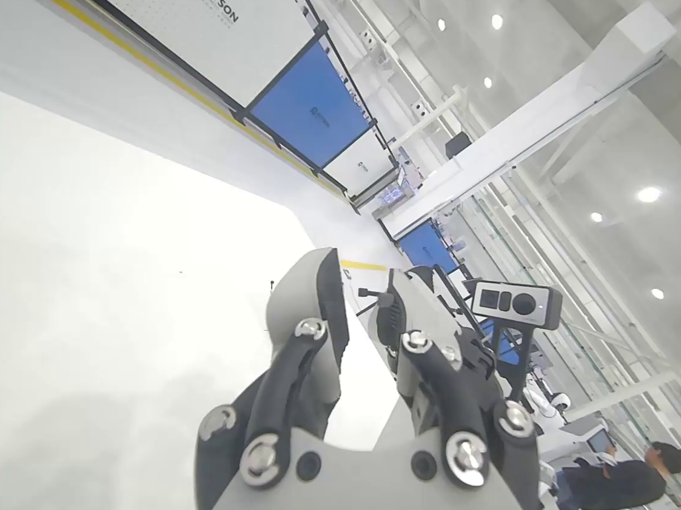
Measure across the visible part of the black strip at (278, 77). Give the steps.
Real span ≈ 77.0 cm
Opposite edges: (253, 107), (326, 23)
Span in pixels = √((326 − 253)² + (107 − 23)²) = 111 px
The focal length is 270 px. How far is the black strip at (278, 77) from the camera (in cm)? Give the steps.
Depth = focal length × real span ÷ span in pixels = 270 × 77.0 ÷ 111 = 187.3 cm
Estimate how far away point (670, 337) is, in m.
3.447
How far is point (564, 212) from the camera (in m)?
4.146
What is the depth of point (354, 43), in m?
4.700
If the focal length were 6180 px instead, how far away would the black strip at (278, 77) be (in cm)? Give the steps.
Depth = focal length × real span ÷ span in pixels = 6180 × 77.0 ÷ 111 = 4287.0 cm
